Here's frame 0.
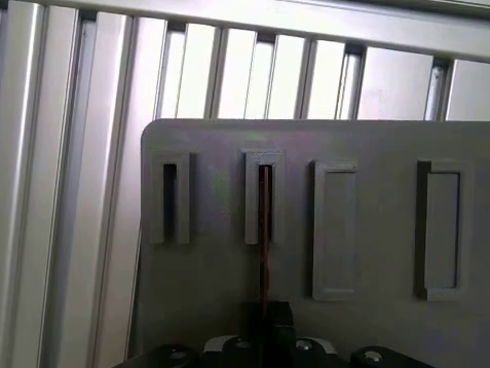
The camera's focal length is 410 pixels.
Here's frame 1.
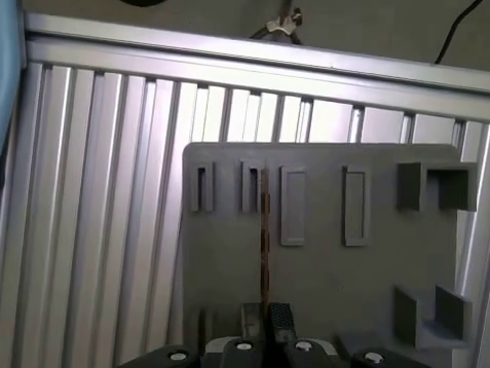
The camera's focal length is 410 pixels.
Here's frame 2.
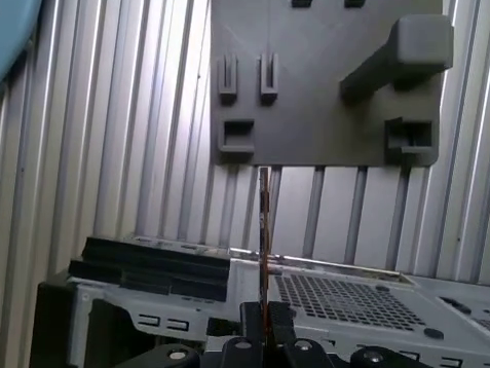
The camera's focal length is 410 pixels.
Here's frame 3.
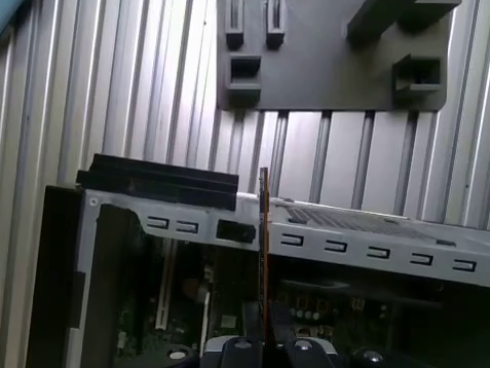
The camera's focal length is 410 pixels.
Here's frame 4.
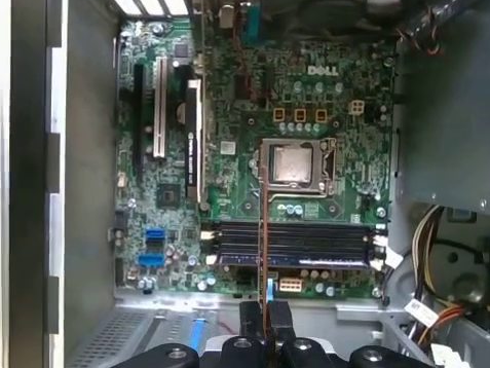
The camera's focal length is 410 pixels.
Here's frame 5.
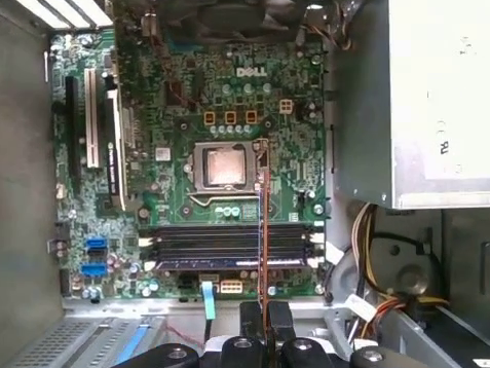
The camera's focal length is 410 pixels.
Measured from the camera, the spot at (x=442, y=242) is 37.7 centimetres away.
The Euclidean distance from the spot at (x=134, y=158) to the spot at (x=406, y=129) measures 19.7 centimetres.
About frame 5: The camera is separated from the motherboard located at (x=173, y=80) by 36.2 centimetres.
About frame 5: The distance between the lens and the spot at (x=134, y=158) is 31.5 centimetres.
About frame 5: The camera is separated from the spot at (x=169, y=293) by 36.7 centimetres.
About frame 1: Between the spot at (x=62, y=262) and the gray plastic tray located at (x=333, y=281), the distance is 20.8 centimetres.
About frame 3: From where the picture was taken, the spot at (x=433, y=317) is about 31.1 centimetres away.
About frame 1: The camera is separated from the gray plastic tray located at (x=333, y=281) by 30.6 centimetres.
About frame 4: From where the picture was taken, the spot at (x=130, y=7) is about 34.2 centimetres away.
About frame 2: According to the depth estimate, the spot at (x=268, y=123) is 37.0 centimetres from the camera.
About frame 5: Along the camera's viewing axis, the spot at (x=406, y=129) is 22.0 centimetres out.
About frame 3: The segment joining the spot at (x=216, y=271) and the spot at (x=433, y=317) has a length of 17.0 centimetres.
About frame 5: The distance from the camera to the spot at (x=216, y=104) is 36.2 centimetres.
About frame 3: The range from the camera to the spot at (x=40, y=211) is 37.4 centimetres.
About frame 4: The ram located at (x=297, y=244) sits 35.9 centimetres from the camera.
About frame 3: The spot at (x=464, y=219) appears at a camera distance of 37.8 centimetres.
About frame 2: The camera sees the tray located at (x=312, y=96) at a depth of 36.9 centimetres.
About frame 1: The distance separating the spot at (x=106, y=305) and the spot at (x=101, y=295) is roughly 0.9 centimetres.
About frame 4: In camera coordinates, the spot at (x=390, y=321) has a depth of 35.4 centimetres.
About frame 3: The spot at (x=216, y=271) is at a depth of 30.3 centimetres.
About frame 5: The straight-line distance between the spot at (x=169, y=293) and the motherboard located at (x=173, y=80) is 19.2 centimetres.
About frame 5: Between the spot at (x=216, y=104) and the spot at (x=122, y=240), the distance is 14.9 centimetres.
